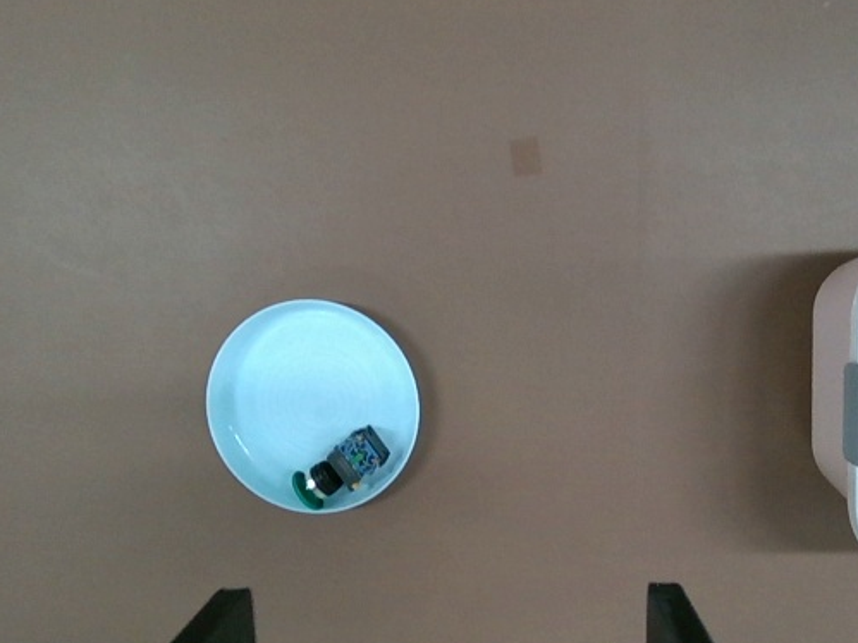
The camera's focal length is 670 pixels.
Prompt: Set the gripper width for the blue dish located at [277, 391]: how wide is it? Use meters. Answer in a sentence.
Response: The real width of the blue dish located at [277, 391] is roughly 0.186 m.

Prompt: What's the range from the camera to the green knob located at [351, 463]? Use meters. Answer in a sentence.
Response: The range from the camera to the green knob located at [351, 463] is 0.557 m.

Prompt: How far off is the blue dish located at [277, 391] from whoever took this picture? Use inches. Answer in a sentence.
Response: Seen from the camera, the blue dish located at [277, 391] lies at a depth of 23.0 in.

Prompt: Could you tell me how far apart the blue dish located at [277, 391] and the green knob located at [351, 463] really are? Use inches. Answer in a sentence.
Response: As the crow flies, the blue dish located at [277, 391] to the green knob located at [351, 463] is 3.8 in.

